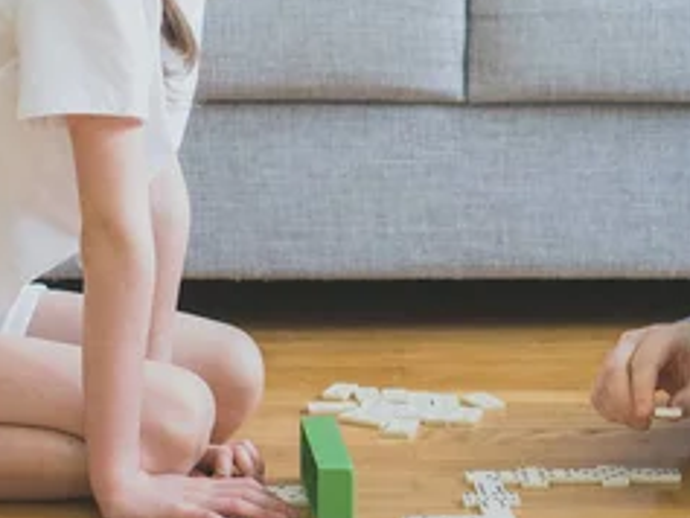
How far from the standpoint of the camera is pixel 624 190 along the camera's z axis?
273 centimetres

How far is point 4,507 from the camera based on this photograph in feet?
6.81

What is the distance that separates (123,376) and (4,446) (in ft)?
0.54

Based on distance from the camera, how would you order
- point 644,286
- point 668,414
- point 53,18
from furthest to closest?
point 644,286 > point 668,414 > point 53,18

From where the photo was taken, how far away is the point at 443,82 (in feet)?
8.82

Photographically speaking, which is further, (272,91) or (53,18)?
(272,91)

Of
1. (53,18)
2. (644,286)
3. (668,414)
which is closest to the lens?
(53,18)

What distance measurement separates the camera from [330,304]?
293 centimetres

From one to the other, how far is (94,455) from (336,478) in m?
0.21

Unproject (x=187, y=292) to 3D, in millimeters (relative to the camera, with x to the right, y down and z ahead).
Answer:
(-202, 43, 2992)

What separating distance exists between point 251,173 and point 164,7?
66 cm

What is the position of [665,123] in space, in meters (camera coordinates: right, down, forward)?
(0.38, -0.16, 2.72)

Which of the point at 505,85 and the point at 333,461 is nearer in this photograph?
the point at 333,461

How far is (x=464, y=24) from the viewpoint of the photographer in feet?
8.85

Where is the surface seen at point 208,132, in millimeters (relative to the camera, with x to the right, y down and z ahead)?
(-160, -148, 2709)

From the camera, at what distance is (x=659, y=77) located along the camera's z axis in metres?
2.68

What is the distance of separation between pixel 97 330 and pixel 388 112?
84 cm

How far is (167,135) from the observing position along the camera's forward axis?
205 centimetres

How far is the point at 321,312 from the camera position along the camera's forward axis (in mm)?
2877

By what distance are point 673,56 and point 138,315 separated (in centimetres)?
95

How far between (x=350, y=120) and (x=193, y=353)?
1.84 feet

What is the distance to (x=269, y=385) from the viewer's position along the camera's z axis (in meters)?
2.51
